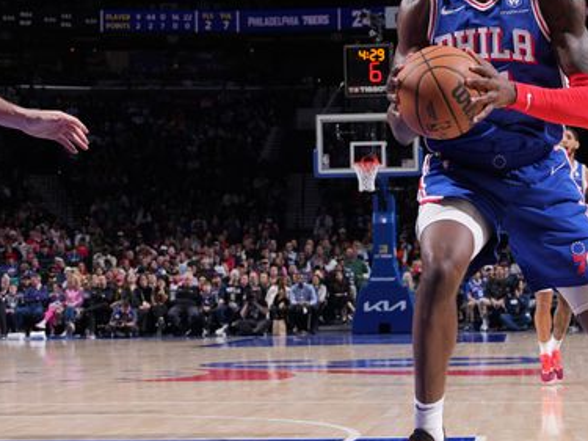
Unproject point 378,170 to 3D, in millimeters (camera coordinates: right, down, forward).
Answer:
(1424, -846, 21221)

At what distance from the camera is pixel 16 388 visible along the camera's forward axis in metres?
11.8

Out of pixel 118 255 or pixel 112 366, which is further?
pixel 118 255

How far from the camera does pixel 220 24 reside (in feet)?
118

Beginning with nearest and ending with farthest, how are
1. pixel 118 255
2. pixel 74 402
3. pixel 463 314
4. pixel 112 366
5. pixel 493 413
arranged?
pixel 493 413
pixel 74 402
pixel 112 366
pixel 463 314
pixel 118 255

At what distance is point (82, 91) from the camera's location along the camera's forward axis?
38318 millimetres

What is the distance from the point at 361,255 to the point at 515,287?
12.4ft

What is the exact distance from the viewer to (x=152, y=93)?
127 feet

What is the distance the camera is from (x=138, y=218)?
3331cm

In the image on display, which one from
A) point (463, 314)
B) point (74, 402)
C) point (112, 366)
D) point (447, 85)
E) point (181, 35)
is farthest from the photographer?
point (181, 35)

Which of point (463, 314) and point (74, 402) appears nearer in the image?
point (74, 402)

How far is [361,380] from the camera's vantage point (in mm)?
11762

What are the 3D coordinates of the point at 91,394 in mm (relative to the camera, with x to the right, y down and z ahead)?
(-1743, 1497, 10909)

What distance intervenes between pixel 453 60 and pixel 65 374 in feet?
32.4

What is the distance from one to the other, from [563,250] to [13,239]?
25171 mm

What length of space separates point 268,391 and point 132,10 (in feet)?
86.8

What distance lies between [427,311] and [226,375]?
834 cm

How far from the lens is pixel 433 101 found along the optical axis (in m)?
4.49

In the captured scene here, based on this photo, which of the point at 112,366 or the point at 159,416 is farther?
the point at 112,366

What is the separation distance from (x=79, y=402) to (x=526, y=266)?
19.5 ft

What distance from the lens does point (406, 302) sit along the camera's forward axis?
2158 centimetres

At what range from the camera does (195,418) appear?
8693 mm

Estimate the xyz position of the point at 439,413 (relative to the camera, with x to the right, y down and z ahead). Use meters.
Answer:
(0.55, 0.73, 4.85)
